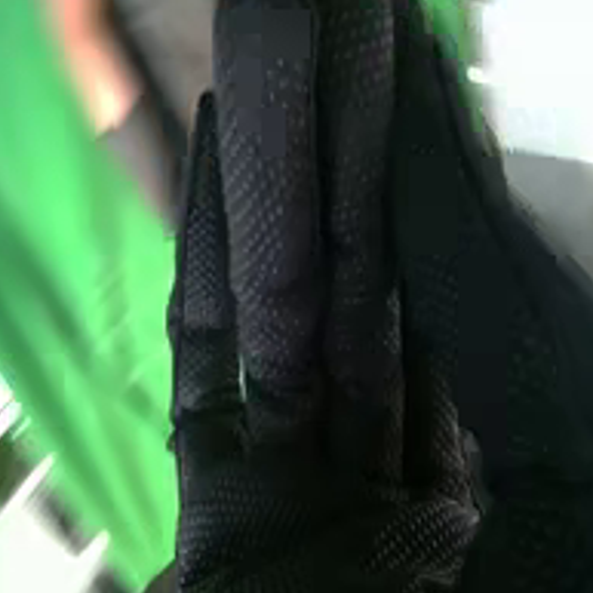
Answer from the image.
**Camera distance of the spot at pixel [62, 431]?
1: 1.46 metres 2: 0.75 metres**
1

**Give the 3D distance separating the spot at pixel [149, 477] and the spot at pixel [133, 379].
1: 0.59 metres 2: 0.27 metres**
2

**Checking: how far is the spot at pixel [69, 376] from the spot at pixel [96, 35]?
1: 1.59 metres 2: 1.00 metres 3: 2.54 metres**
2

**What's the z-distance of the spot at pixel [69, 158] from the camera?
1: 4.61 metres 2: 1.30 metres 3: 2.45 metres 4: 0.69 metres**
2

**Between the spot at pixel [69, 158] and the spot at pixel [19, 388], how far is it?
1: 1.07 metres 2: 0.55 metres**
2

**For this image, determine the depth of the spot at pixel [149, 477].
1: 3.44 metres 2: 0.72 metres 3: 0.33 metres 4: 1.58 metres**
4

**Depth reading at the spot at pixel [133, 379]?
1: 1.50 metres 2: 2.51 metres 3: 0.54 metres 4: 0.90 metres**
1

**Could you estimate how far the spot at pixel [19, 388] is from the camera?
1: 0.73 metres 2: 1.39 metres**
2

